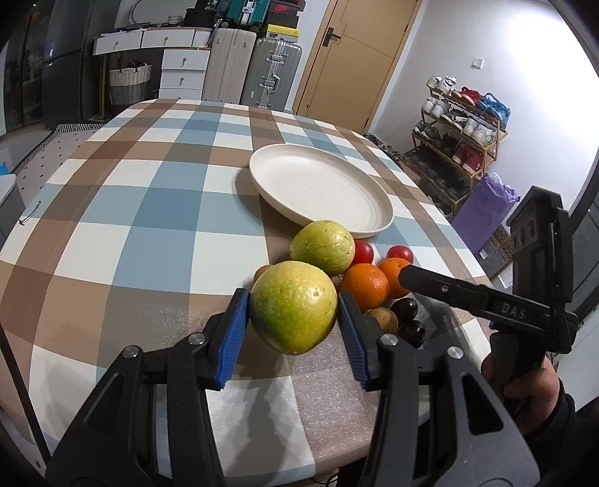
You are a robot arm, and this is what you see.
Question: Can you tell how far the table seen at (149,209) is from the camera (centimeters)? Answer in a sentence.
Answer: The depth of the table seen at (149,209) is 22.3 centimeters.

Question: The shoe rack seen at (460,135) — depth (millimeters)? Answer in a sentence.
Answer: The shoe rack seen at (460,135) lies at roughly 1276 millimeters from the camera.

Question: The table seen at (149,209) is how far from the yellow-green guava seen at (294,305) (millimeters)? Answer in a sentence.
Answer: In the real scene, the yellow-green guava seen at (294,305) and the table seen at (149,209) are separated by 213 millimeters, point to point.

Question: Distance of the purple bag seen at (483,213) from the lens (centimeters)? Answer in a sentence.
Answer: Along the camera's viewing axis, the purple bag seen at (483,213) is 117.4 centimeters out.

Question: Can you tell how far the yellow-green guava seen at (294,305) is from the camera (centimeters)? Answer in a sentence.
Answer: The distance from the camera to the yellow-green guava seen at (294,305) is 10.0 centimeters.

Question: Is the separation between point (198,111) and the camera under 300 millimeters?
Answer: no

